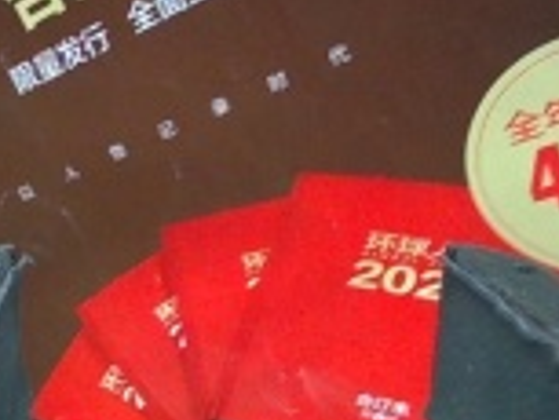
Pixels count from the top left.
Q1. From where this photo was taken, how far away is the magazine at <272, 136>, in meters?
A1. 0.165 m

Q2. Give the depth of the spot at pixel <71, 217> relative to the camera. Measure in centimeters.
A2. 17.7 cm

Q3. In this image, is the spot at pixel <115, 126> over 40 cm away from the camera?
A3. no

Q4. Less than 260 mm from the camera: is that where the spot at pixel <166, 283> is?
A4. yes

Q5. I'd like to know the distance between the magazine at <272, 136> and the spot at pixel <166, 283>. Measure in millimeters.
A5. 40 mm

